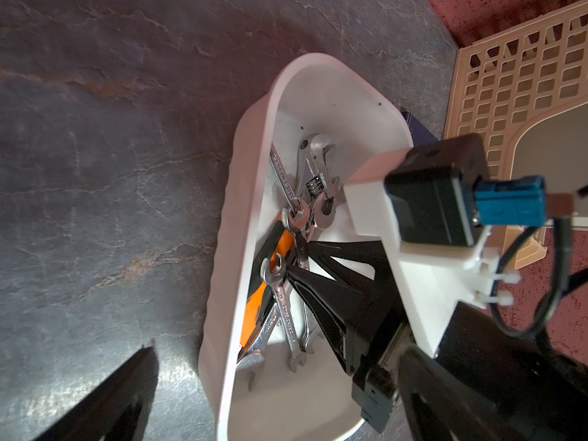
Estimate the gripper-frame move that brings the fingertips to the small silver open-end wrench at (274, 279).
3 mm left, 46 mm down and 98 mm forward
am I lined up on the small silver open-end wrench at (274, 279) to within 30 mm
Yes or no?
no
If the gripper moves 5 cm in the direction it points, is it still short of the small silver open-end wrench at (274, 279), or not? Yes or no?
yes
